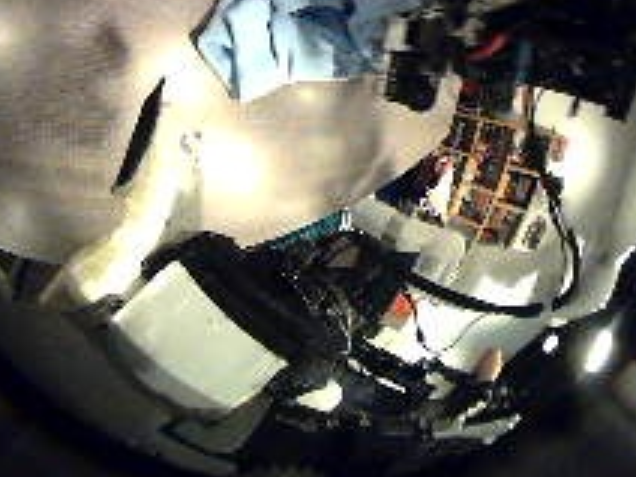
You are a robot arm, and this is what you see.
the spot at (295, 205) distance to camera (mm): 360
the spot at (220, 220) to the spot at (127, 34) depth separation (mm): 195
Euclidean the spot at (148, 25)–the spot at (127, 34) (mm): 19
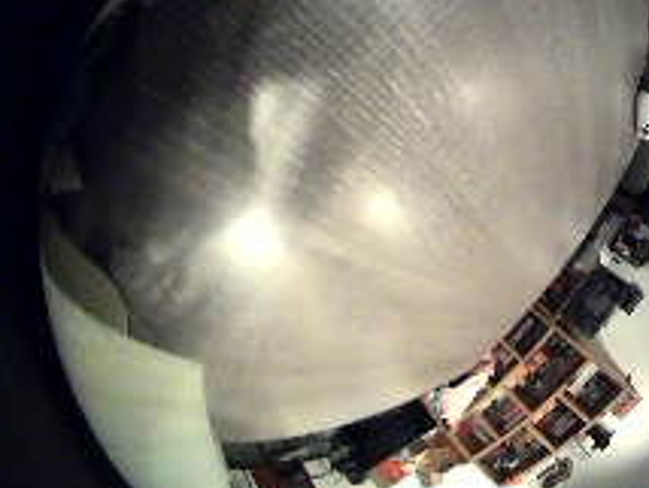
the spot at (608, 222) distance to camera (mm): 824
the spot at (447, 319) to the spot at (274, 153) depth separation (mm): 125
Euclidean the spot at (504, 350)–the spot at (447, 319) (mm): 1909
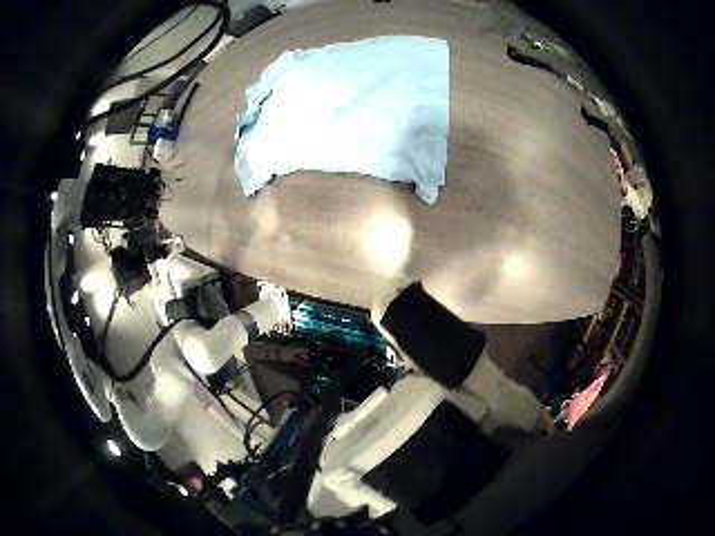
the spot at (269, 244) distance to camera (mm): 384
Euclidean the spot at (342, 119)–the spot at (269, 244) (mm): 318
